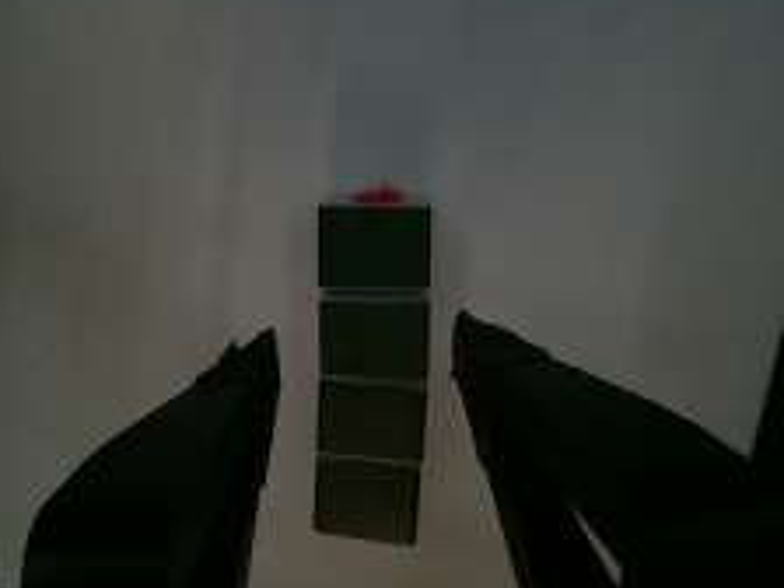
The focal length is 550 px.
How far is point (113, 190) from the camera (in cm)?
22.4
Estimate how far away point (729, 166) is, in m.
0.20
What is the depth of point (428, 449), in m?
0.23
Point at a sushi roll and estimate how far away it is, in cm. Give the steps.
Position in the image: (372, 411)
Edges: (321, 418), (423, 424)
Size in pixels = sqrt((423 - 321)^2 + (424 - 418)^2) = 102 px
Actual size: about 3.4 cm
Distance = focal length * actual size / size in pixels = 550 * 3.4 / 102 = 18.3 cm
